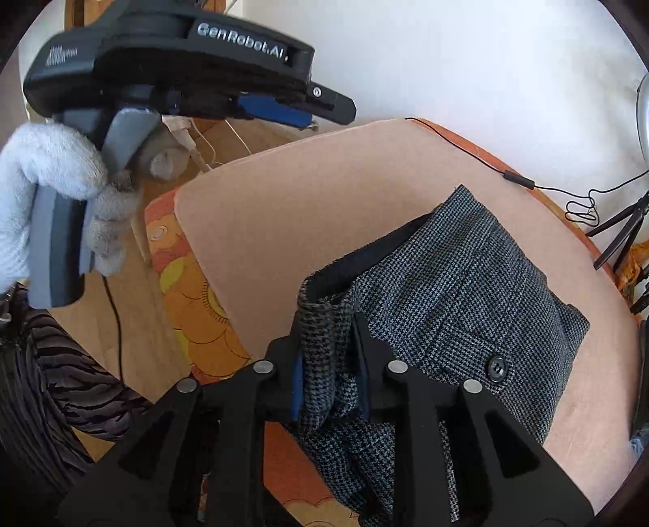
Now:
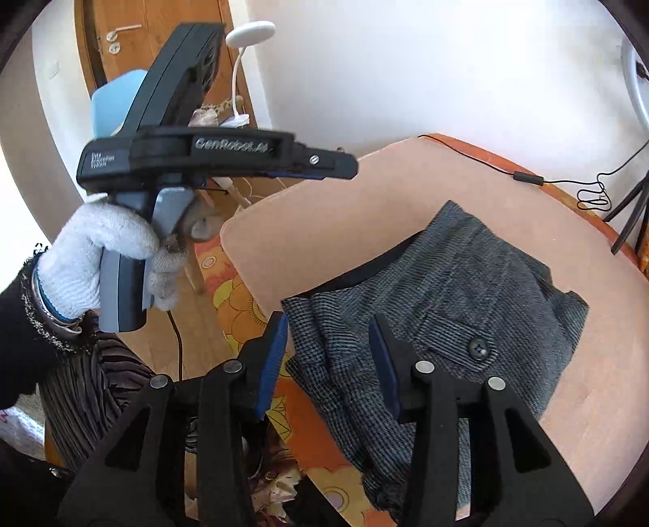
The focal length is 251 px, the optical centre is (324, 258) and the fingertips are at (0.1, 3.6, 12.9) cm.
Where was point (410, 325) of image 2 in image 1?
[421, 339]
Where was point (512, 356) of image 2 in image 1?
[528, 376]
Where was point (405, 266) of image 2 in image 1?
[414, 257]
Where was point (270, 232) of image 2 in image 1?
[234, 201]
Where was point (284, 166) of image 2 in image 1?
[299, 78]
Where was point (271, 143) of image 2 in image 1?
[286, 50]
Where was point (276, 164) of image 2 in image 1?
[289, 73]
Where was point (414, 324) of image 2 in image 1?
[427, 338]
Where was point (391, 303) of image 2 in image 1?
[400, 309]
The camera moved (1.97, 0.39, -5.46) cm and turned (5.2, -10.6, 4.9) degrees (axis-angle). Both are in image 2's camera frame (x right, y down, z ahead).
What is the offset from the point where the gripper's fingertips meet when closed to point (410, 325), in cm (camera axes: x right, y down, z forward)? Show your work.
In image 1: (421, 339)
Lens distortion: small
Without the rotation = (421, 339) rotated by (-5.2, 10.6, -4.9) degrees = (493, 363)
Shift in x = 493 - 410 = 83 px
Pixels from centre = 493 - 324 = 169 px
Depth = (focal length * move right - pixels from centre * move ahead) / shift = (251 * 1.97 - 169 * (-5.46)) / 83 = (494.47 - (-922.74)) / 83 = 1417.21 / 83 = 17.1 cm
Right of the camera ~ 6.2 cm
Down from the camera ~ 4.9 cm
From the fingertips = (right, down, depth) - fingertips = (6.2, 4.9, 17.1) - (0.1, 3.6, 12.9) = (6.1, 1.3, 4.2) cm
If I closed now, would that point be between the fingertips? no
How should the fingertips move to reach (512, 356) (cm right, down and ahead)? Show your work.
In image 1: (528, 376)
Lens distortion: too large to triangulate
Estimated depth ~ 14.6 cm
Right of the camera ~ 14.8 cm
Down from the camera ~ 7.7 cm
From the fingertips = (right, down, depth) - fingertips = (14.8, 7.7, 14.6) - (0.1, 3.6, 12.9) = (14.7, 4.1, 1.7) cm
If I closed now, would that point be between the fingertips? no
